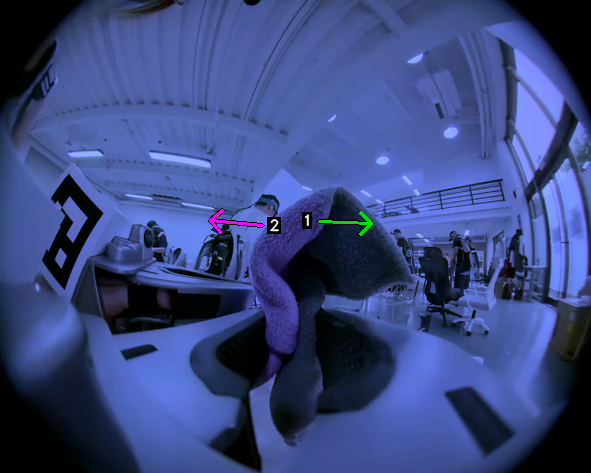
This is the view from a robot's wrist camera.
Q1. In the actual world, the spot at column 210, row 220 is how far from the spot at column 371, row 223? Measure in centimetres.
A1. Roughly 564.4 cm

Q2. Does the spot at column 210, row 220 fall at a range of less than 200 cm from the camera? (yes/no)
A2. No

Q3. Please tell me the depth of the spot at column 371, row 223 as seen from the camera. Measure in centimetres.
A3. Roughly 6.0 cm

